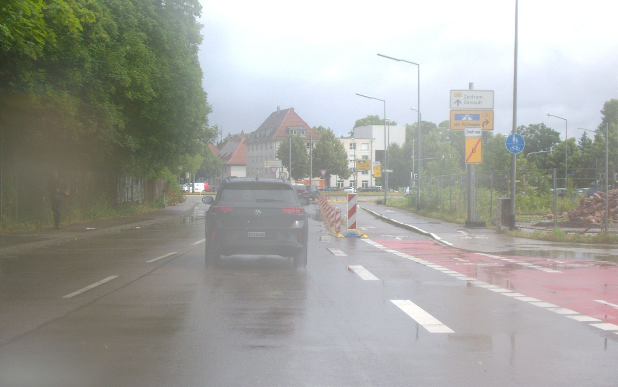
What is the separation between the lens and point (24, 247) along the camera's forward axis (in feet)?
78.4

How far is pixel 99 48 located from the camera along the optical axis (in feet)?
108

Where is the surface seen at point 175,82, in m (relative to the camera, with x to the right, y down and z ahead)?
(-5.63, -4.56, 47.33)

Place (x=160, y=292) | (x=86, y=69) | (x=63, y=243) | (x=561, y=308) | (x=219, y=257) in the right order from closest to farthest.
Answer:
(x=561, y=308), (x=160, y=292), (x=219, y=257), (x=63, y=243), (x=86, y=69)

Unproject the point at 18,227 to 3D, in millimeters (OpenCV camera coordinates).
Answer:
(-8190, 1060, 31352)

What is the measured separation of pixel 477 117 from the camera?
130ft

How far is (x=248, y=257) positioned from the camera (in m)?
18.1

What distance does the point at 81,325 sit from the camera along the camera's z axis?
1148 cm

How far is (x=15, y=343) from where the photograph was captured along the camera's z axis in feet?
33.0

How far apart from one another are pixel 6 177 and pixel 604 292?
2110 centimetres

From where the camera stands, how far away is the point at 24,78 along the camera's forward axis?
27608 mm

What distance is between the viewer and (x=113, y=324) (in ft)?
36.5

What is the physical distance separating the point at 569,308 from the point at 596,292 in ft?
6.70

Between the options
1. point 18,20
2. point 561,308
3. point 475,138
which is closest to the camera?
point 561,308

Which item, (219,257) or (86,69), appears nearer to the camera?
(219,257)

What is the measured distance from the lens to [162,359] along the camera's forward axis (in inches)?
363

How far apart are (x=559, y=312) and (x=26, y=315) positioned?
6068 millimetres

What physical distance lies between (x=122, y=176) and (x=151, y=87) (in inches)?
364

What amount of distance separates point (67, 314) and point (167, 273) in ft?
16.5

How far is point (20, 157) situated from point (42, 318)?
27.4m

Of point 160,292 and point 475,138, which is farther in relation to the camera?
point 475,138

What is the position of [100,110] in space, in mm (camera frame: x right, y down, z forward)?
(-6620, -2513, 35307)

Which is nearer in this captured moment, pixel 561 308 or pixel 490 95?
pixel 561 308
